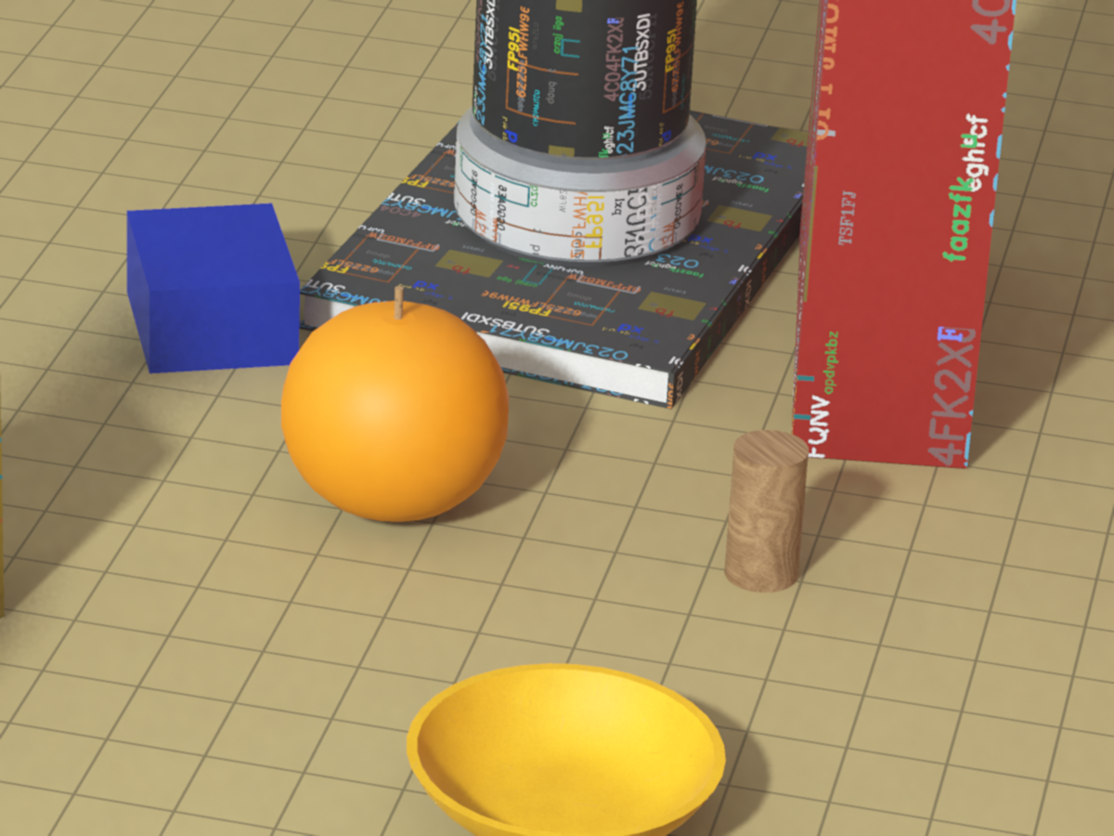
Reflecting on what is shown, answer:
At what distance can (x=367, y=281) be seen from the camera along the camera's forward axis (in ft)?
4.798

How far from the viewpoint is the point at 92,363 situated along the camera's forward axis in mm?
1433

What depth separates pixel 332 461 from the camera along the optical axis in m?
1.322

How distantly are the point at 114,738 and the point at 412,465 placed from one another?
5.36 inches

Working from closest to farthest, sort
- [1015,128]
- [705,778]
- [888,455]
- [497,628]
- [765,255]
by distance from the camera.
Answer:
[705,778] < [497,628] < [888,455] < [765,255] < [1015,128]

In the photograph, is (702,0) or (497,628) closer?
(497,628)

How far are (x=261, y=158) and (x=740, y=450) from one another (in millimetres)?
323

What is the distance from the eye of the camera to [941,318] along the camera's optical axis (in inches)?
54.03

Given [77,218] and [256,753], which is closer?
[256,753]

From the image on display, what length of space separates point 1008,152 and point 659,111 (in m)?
0.194

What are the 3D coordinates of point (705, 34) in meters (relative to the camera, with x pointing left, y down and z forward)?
(-0.057, -0.147, 1.687)

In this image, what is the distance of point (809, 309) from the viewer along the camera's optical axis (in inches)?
54.10

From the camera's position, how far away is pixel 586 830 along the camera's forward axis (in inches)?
47.38

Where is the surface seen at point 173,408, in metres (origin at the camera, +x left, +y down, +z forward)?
(0.123, -0.003, 1.409)

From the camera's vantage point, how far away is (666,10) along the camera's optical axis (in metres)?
1.447

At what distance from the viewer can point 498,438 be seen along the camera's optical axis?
52.62 inches

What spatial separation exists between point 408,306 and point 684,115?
0.179 m
